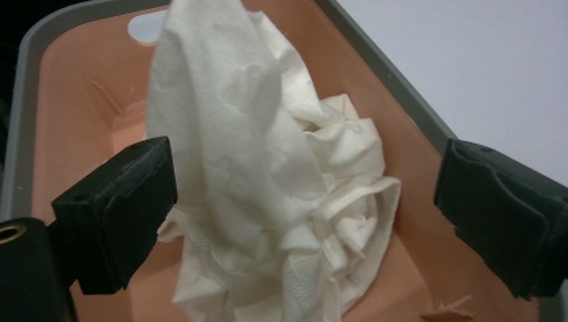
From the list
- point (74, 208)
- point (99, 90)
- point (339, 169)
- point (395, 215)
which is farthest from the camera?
point (99, 90)

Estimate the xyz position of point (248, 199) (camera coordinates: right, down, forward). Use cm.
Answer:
(-1.4, 1.5, 11.5)

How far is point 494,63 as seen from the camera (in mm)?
307

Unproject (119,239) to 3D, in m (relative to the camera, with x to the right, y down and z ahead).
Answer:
(-0.037, 0.018, 0.065)

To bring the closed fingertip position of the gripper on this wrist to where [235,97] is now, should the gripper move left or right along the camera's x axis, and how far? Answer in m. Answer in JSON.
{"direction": "left", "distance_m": 0.026}

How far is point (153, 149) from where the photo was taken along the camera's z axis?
8.1cm

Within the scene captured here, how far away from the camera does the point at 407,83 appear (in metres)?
0.155

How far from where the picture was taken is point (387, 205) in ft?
0.599

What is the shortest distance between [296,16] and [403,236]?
0.611 ft

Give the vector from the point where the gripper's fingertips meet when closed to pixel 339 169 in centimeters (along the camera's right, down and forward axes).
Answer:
(2.0, 0.3, 4.5)

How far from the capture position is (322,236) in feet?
0.540

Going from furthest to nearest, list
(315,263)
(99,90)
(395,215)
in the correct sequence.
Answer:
(99,90)
(395,215)
(315,263)

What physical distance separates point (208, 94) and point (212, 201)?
0.041 m

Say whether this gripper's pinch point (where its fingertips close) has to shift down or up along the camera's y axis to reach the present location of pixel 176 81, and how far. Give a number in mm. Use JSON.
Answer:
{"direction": "up", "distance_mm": 28}

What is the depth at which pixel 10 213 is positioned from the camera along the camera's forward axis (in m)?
0.123

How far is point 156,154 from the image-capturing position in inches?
3.20

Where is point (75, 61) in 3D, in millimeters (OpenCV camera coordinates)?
(-147, -71, 203)

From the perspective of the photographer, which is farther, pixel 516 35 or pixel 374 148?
pixel 516 35

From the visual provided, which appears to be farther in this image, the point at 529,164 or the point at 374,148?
the point at 529,164

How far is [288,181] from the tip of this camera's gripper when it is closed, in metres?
0.028

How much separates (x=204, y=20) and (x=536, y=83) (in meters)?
0.345

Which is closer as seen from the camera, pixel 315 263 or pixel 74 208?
pixel 74 208

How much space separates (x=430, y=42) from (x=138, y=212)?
1.164 ft

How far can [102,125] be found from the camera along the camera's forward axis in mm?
232

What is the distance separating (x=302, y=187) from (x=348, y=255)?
5.0 cm

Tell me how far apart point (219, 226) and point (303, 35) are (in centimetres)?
18.3

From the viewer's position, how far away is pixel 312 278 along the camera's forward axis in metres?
0.132
